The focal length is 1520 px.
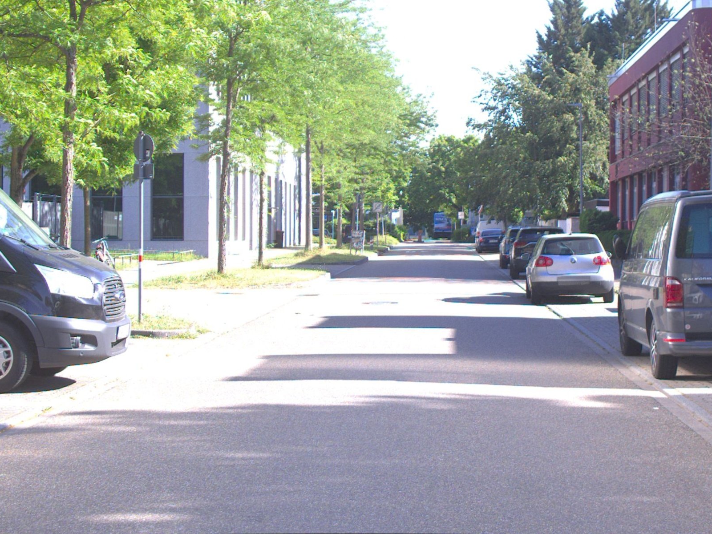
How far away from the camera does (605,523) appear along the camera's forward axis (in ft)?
26.8

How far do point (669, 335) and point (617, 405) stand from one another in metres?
2.96

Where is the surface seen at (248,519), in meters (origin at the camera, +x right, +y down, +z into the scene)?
(-0.57, 1.33, 8.06)

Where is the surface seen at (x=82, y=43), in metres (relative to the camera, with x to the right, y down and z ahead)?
(-4.03, -3.28, 22.45)

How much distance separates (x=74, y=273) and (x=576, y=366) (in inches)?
233

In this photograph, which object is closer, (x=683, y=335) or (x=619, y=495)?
(x=619, y=495)

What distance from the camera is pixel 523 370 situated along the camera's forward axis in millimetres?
16566

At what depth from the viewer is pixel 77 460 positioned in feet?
33.0

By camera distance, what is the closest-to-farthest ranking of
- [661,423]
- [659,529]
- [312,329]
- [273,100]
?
1. [659,529]
2. [661,423]
3. [312,329]
4. [273,100]

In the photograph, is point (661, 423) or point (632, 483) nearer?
point (632, 483)

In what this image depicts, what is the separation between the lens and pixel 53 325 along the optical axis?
14162mm

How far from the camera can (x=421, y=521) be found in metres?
7.95

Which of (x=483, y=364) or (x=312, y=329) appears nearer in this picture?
(x=483, y=364)

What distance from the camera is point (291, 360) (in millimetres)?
17438

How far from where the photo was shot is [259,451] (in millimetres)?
10406

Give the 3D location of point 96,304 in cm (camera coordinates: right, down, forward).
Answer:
(-251, 36, 1472)

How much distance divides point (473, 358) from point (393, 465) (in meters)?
7.90

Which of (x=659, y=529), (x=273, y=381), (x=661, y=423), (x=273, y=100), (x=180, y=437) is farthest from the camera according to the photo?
(x=273, y=100)

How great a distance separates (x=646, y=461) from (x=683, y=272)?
5.36 metres

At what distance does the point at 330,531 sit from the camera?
771 centimetres

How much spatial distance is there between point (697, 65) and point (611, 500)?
4516 centimetres

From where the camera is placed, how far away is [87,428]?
11655mm

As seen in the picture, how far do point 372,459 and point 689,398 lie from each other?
16.8 feet
